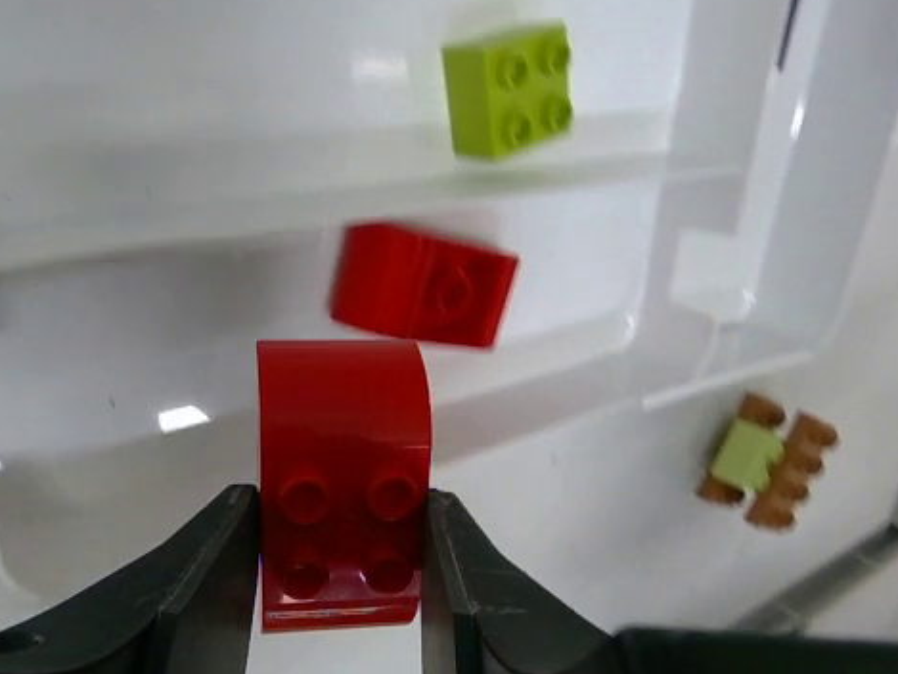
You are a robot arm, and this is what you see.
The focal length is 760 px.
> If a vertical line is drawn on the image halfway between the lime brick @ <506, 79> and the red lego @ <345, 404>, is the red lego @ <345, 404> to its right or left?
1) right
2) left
2
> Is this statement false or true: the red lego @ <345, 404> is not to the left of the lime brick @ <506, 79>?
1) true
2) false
2
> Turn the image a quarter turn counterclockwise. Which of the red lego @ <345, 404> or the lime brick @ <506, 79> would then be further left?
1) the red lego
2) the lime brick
2
